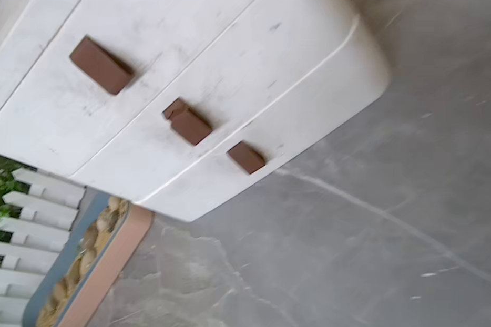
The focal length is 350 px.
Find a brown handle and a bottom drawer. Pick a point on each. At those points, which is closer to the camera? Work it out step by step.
Brown handle: at (102, 67), depth ≈ 21.4 cm
Bottom drawer: at (344, 84), depth ≈ 28.8 cm
Depths: 21.4 < 28.8
Answer: brown handle
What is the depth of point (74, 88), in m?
0.222
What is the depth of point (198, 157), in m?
0.306
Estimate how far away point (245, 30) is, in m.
0.229
